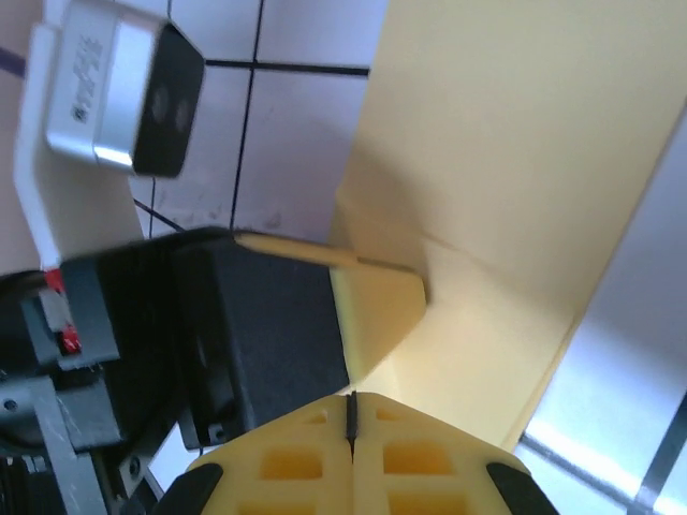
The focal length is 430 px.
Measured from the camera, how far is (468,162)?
0.135 m

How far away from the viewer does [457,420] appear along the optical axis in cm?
14.3

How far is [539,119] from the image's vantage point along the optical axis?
0.119m

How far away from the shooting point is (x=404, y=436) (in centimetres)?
7.2

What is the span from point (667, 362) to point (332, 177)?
126mm

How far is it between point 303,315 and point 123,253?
0.160 feet

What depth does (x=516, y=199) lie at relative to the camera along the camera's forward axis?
0.410 ft

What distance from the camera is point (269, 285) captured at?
0.118 meters

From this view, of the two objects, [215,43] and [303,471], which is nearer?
[303,471]

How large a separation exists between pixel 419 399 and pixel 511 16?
127 mm

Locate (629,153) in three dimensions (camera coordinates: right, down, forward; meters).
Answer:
(0.072, -0.027, 0.105)

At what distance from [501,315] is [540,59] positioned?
0.245 ft

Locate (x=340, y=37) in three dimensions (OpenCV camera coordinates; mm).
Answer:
(-1, -89, 167)

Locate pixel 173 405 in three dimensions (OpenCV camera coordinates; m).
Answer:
(-0.050, 0.042, 0.124)

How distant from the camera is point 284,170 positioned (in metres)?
0.196

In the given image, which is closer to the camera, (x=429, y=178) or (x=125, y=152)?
(x=125, y=152)

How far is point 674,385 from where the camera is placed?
10.2cm

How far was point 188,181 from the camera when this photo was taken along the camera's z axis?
259 mm

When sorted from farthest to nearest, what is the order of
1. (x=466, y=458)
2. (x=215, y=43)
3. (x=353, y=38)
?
1. (x=215, y=43)
2. (x=353, y=38)
3. (x=466, y=458)

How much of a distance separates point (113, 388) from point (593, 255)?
0.125m

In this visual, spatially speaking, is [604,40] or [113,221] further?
[113,221]

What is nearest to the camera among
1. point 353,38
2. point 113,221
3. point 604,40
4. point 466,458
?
point 466,458

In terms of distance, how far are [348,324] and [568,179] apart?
2.85 inches
